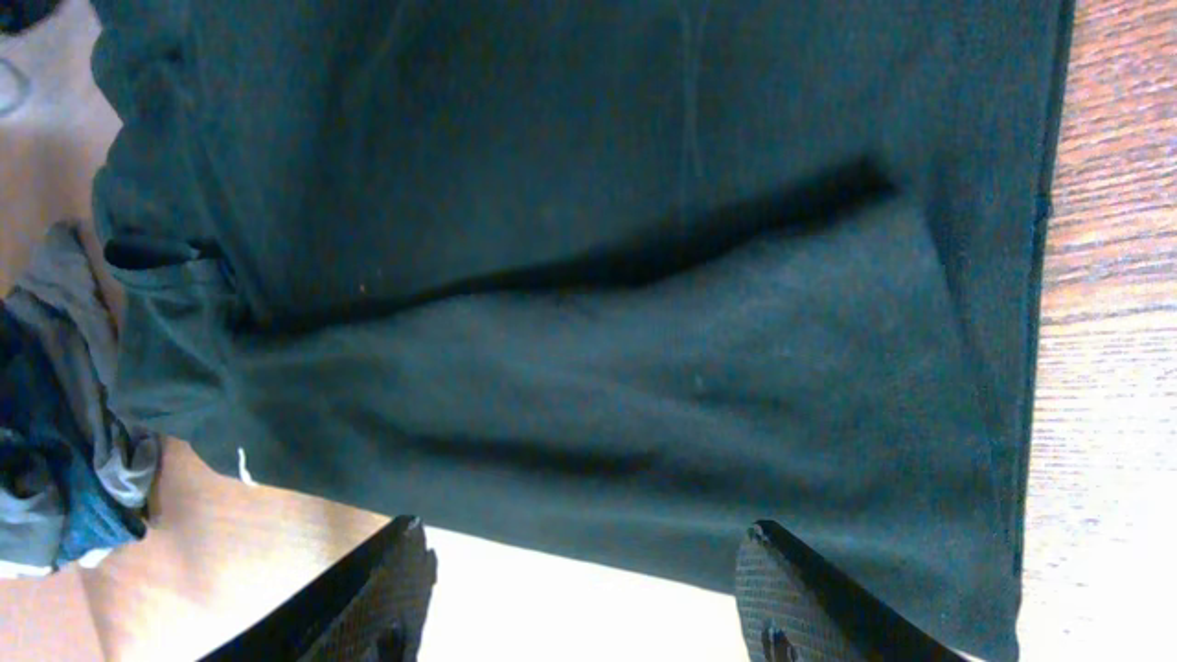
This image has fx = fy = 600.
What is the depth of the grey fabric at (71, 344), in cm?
58.9
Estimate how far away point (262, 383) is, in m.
0.384
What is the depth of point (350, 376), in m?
0.335
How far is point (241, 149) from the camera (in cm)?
36.3
